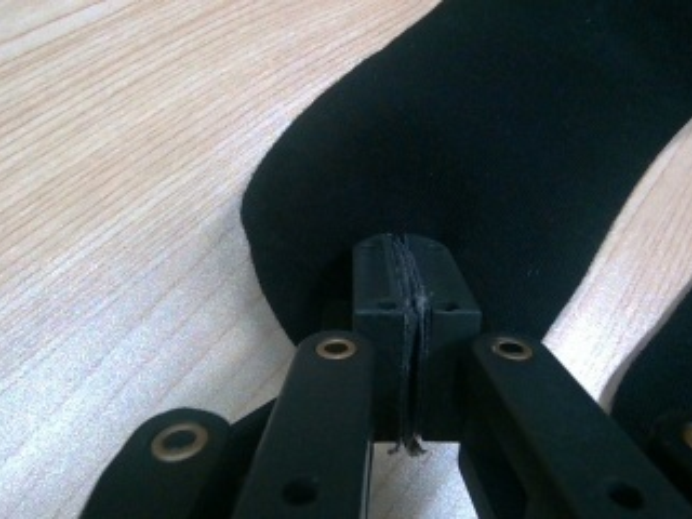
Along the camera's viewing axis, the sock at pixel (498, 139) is 0.124 meters out.
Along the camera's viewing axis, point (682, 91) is 0.151 meters out.
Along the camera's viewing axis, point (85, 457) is 0.094 meters out.
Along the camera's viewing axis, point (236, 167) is 0.125 meters out.
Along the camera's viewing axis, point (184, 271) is 0.112 meters out.
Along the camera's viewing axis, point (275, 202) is 0.104 meters out.
